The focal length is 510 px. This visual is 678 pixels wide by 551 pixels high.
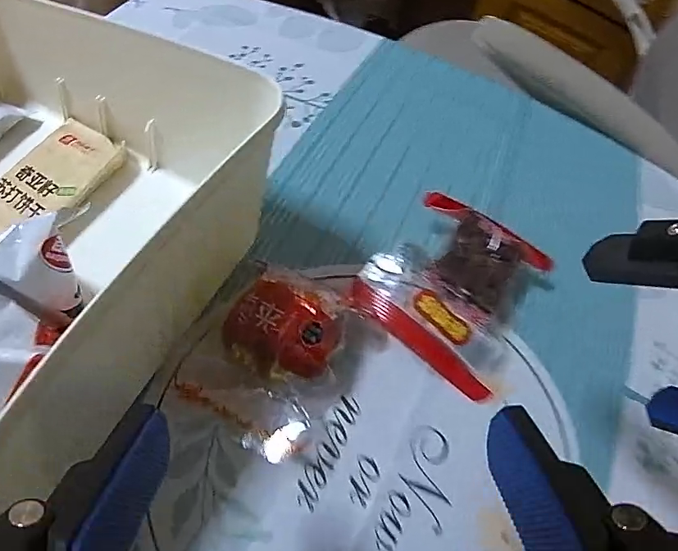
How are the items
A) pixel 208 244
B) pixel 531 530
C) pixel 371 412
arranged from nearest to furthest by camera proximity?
pixel 531 530, pixel 208 244, pixel 371 412

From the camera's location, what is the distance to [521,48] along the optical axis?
364 millimetres

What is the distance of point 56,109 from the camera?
0.269m

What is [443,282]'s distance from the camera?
237mm

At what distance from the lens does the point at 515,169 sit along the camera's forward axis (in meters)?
0.312

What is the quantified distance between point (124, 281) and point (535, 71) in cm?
35.3

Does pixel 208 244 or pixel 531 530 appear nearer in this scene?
pixel 531 530

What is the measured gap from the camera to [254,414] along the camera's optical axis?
0.203 meters

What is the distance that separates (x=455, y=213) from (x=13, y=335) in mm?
205

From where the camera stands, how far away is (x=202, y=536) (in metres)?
0.174

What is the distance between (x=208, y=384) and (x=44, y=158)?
159mm

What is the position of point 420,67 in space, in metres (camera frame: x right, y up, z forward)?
(0.062, 0.156, 0.356)

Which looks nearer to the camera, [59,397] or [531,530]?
[531,530]

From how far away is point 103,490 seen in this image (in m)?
0.077

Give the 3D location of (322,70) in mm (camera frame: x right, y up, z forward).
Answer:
(-11, 143, 334)

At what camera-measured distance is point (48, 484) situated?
14.6 cm

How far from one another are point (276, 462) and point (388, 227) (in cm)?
13.5

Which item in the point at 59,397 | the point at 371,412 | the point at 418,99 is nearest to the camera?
the point at 59,397

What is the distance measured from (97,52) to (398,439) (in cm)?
23.6

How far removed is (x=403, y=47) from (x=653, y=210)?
22.8 cm

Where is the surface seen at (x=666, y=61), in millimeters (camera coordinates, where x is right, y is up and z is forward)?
(497, 325, 599)

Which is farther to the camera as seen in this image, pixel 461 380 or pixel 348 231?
pixel 348 231

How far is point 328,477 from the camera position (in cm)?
19.6
